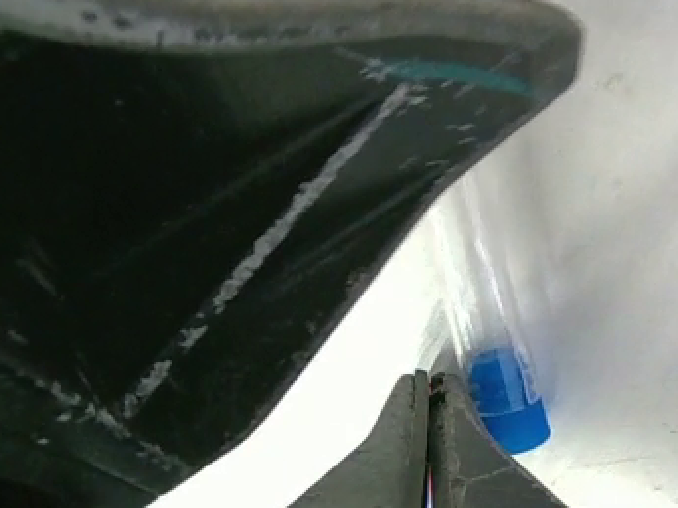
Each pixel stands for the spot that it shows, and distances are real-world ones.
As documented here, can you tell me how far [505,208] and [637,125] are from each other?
27 mm

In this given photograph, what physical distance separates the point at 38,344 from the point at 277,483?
121 mm

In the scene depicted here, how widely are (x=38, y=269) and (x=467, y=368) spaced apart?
0.299 feet

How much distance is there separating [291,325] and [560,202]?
0.178 ft

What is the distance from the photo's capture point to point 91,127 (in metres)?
0.066

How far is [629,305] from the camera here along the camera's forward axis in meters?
0.126

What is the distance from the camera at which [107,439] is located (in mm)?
80

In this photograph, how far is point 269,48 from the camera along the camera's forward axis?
6.8 cm

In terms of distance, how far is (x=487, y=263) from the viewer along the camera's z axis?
138 mm

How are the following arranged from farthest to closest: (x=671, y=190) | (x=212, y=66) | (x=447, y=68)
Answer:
(x=671, y=190), (x=447, y=68), (x=212, y=66)

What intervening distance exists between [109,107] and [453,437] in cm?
6.3

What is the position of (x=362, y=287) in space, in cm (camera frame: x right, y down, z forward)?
(0.3, 0.5, 10.7)

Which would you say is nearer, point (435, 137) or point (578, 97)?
point (435, 137)

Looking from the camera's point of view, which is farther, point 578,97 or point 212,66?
point 578,97

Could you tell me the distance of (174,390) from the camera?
0.089 m

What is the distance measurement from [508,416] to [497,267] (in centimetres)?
2.7

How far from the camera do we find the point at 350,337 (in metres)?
0.158

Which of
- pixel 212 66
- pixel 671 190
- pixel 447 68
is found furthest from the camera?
pixel 671 190

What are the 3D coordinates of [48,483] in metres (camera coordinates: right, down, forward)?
(-0.029, 0.023, 0.079)

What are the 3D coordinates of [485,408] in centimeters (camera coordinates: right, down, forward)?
(2.6, 2.8, 13.6)

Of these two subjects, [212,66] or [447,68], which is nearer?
[212,66]

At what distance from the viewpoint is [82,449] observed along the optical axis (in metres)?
0.078

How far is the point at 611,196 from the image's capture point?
0.405ft
